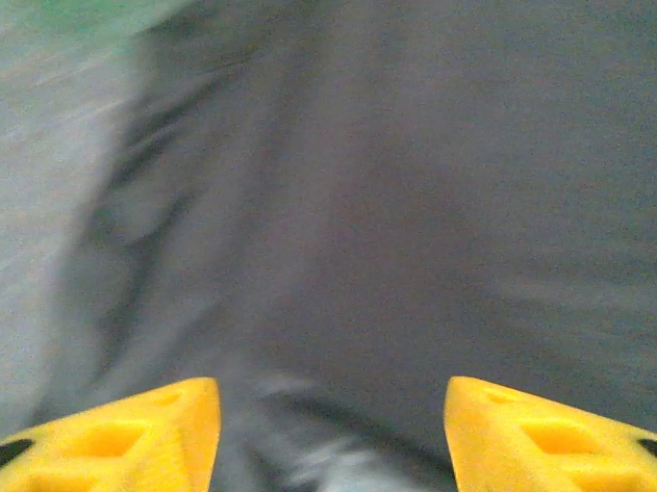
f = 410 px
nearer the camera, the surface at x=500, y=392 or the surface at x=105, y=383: The surface at x=500, y=392
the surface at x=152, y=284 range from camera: 26 centimetres
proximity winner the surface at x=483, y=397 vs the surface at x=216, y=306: The surface at x=483, y=397
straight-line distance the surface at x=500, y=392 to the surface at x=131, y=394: 23 centimetres
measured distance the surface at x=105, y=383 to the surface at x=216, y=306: 9 centimetres
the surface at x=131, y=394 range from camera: 24 centimetres
